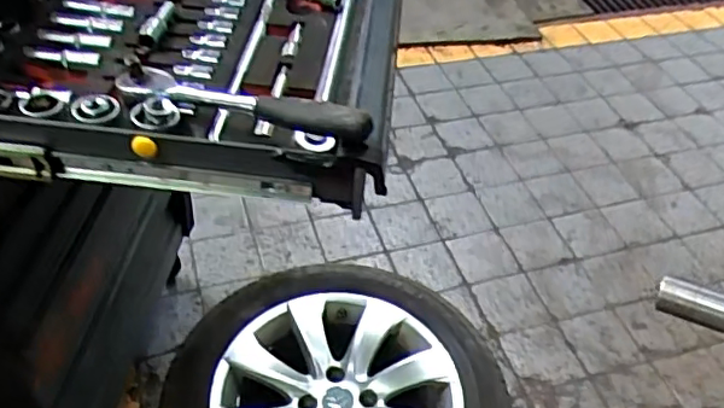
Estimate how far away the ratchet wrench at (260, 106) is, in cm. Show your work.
Opposite edges: (115, 79), (372, 127)
Actual size parallel to the image plane: about 22.6 cm
Size in pixels = sqrt((372 - 115)^2 + (127 - 79)^2) = 261 px
Focal length: about 670 px
Depth = focal length * actual size / size in pixels = 670 * 22.6 / 261 = 58.0 cm
